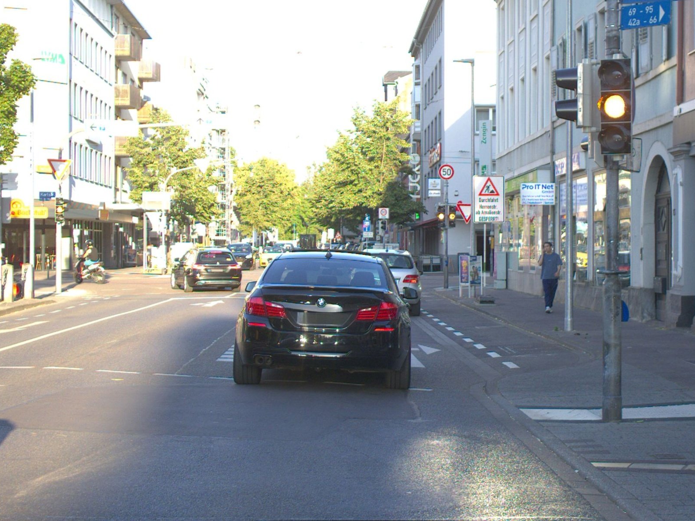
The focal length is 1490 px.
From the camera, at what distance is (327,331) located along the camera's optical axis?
14.6 m

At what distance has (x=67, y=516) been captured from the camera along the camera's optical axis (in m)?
8.08

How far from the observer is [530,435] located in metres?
12.2

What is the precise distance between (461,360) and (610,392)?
554 centimetres

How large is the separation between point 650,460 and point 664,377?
253 inches

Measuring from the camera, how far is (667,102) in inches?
1141

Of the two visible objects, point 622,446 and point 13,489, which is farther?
point 622,446

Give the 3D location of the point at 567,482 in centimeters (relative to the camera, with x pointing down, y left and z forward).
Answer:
(141, -142, 955)

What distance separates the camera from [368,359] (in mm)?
14619

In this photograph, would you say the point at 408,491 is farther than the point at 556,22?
No

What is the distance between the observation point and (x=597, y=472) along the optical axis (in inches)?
393

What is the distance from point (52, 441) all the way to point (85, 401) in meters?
2.55

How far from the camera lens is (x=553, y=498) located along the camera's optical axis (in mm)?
8790

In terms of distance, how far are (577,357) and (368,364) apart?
6.70 metres

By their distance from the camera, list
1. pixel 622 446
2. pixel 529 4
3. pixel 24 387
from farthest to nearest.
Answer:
pixel 529 4 > pixel 24 387 > pixel 622 446

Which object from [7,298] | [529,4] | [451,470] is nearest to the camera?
[451,470]

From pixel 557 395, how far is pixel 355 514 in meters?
7.52

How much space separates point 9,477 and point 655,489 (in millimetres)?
4005

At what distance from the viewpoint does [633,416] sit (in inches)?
526

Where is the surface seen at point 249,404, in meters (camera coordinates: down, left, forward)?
(1.32, 0.90, 13.73)

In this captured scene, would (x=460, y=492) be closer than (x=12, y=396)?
Yes

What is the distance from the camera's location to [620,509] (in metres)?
8.51

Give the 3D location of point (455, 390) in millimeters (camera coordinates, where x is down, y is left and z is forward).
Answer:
(1391, -1173, 16098)
